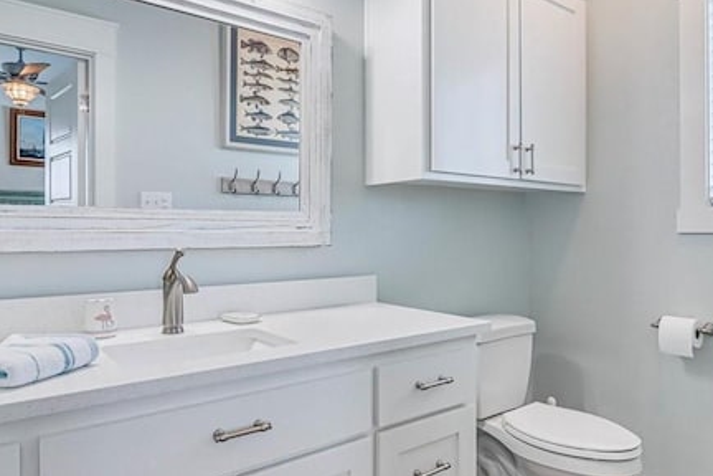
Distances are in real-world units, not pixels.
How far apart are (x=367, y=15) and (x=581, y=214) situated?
1.24 m

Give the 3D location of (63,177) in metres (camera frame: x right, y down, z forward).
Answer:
(-0.75, -0.15, 1.40)

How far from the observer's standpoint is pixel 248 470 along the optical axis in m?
1.11

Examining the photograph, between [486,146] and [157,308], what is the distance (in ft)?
3.98

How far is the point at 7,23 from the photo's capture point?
1336 mm

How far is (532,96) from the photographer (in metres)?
2.08

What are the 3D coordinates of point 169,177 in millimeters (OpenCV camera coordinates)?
(-539, -174, 1572)

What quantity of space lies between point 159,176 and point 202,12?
1.66 feet

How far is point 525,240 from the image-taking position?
2.57 meters

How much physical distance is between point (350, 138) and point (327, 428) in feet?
3.51

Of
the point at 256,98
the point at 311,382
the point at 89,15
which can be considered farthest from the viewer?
the point at 256,98

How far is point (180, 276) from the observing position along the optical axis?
141 centimetres

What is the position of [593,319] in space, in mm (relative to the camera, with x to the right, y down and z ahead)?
(1023, 353, 2308)

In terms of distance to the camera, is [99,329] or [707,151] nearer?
[99,329]

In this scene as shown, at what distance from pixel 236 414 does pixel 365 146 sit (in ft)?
3.78

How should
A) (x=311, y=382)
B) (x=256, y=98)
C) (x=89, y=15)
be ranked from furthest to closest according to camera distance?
(x=256, y=98) > (x=89, y=15) > (x=311, y=382)

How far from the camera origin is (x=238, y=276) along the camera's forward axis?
5.54 feet

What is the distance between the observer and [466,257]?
2314mm

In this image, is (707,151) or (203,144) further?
(707,151)

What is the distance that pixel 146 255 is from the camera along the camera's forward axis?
153 cm

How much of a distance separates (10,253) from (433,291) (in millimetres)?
1463

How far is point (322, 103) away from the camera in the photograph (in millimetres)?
1846

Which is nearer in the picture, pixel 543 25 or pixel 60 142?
pixel 60 142
